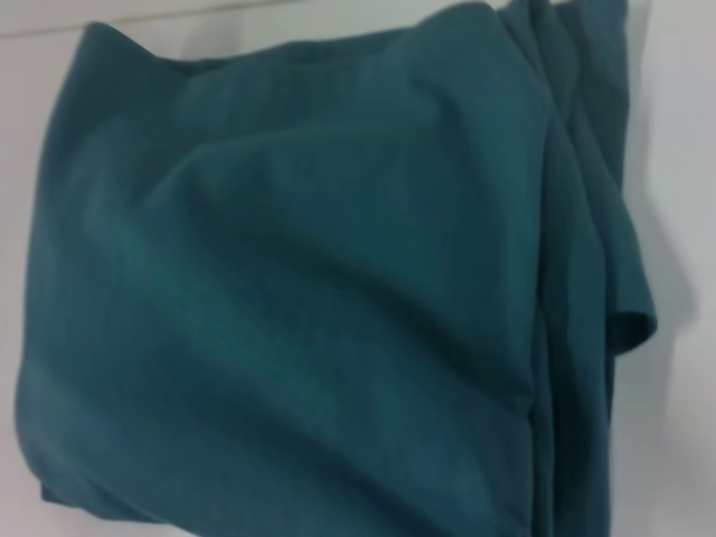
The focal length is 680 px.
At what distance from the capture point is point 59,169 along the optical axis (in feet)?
1.06

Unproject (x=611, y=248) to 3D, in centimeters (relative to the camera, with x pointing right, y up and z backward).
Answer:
(9.2, 0.8, -25.5)

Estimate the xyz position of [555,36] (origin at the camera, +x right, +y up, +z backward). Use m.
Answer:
(0.080, 0.098, -0.285)

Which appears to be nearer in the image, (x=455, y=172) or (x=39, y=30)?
(x=455, y=172)

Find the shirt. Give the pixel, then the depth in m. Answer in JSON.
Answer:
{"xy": [313, 280], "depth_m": 0.253}

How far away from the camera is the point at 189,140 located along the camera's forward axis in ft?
1.08

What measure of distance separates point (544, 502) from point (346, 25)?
0.800ft

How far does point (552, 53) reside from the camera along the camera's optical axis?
0.28 m

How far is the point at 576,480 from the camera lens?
0.777ft

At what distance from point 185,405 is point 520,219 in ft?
0.46

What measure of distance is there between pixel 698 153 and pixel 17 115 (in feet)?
1.25

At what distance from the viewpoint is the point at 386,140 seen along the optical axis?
27.0 centimetres

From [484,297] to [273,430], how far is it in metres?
0.09

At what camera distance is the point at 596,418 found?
0.24 meters

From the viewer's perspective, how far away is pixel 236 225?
0.26 meters

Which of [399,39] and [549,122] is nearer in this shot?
[549,122]

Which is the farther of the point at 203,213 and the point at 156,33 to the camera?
the point at 156,33

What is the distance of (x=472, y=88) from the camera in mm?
270
